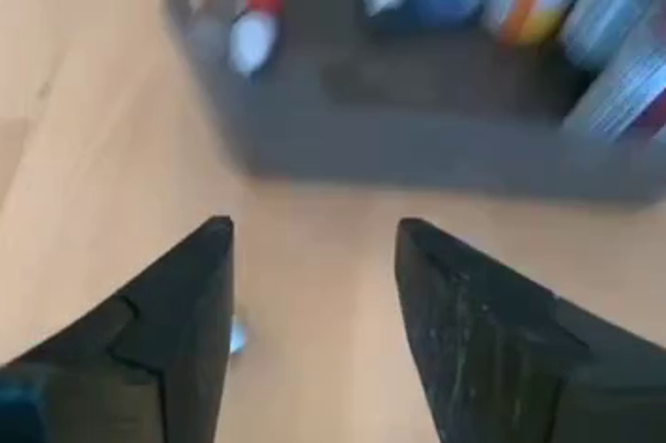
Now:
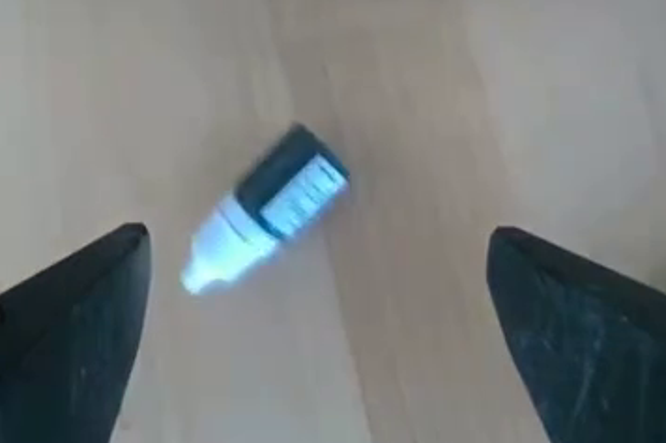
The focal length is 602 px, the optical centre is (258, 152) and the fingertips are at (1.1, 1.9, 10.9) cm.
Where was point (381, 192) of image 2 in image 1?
[268, 364]
